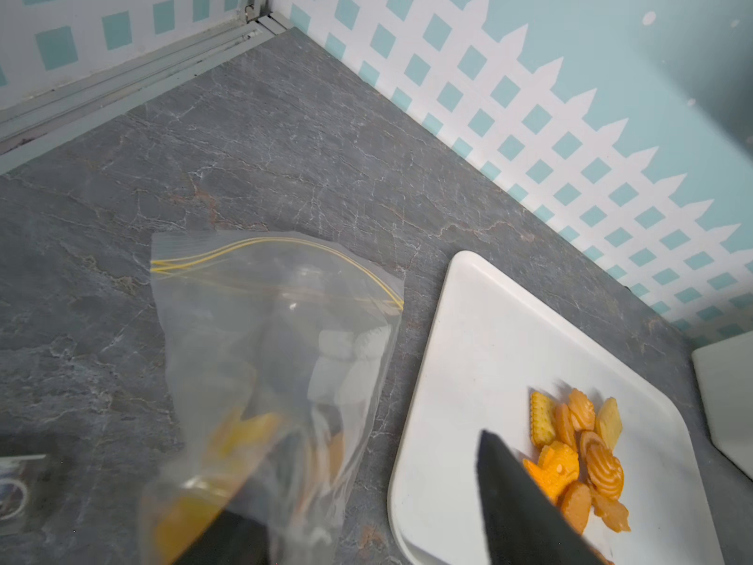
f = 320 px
Prompt: For alignment with the yellow zip strip at pixel (x=171, y=265), would you move the gripper left or right?
Response: Left.

Prompt: Forward distance along the gripper's axis, fingertips to the yellow zip strip at pixel (x=171, y=265)?
Response: 0.131 m.

